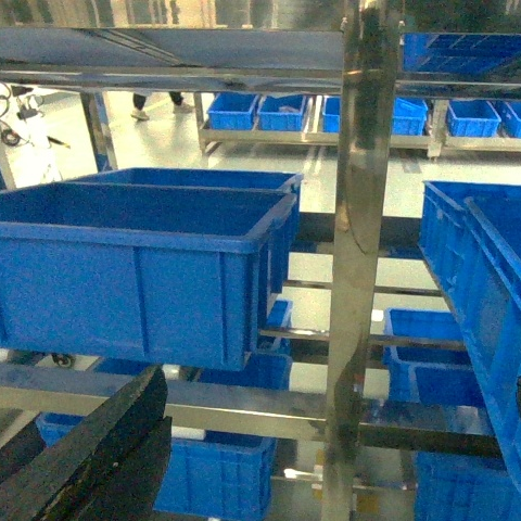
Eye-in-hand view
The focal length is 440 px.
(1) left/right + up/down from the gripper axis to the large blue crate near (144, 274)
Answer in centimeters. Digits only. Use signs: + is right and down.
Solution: -19.5, 18.6
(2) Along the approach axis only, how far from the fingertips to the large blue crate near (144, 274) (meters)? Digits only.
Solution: 0.357
